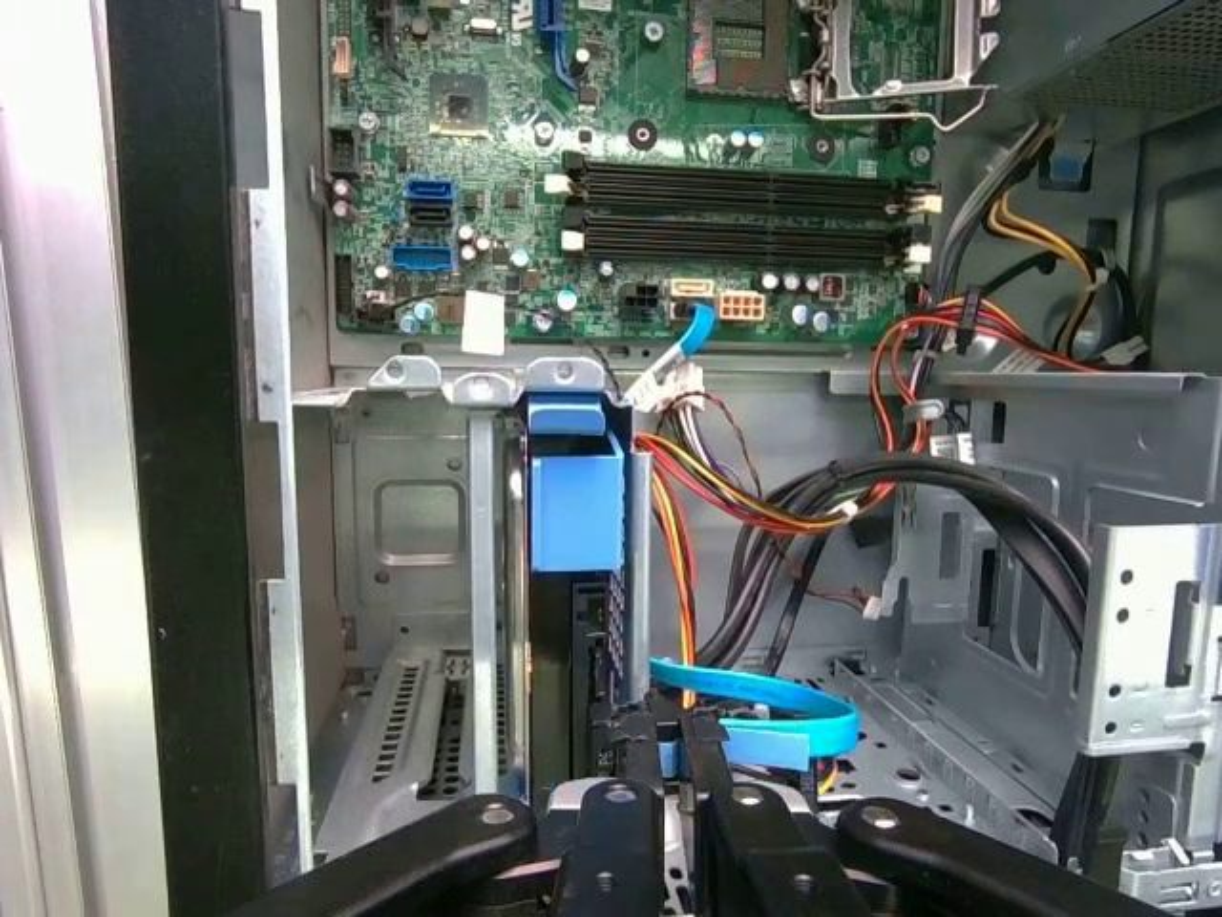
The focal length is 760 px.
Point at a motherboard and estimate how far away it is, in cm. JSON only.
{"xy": [604, 167], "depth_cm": 29.8}
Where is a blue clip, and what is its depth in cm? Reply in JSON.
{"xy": [774, 744], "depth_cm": 17.0}
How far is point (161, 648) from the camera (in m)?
0.147
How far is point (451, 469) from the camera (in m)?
0.322
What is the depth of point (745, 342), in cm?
32.2
